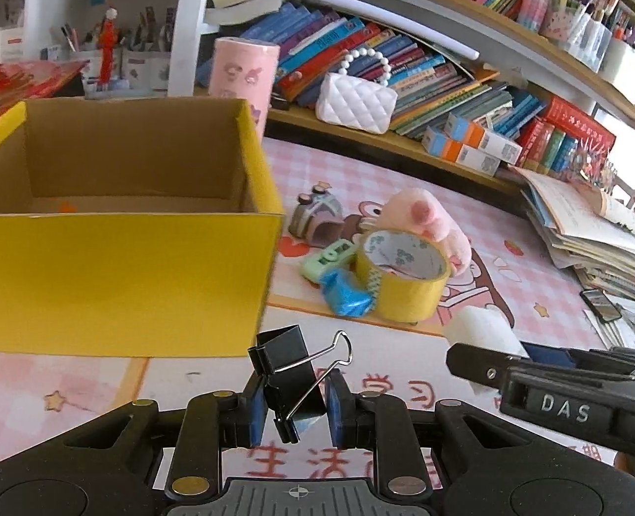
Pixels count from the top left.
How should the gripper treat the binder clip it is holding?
Keep a steady grip on its black body and avoid snagging the wire handles on anything nearby.

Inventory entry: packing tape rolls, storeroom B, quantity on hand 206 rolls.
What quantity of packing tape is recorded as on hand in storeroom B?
206 rolls

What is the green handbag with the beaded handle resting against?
The handbag is white; it's against the books.

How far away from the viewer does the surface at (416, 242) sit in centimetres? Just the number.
34.0

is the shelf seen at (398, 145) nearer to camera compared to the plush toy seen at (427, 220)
no

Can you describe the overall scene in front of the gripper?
A black two-fingered gripper holds a binder clip above a desk covered with a pink and white patterned mat. On the desk are an open box, a roll of tape, a plush and other small items. Behind them are shelves filled with books and stationery, with a stack of papers to the right.

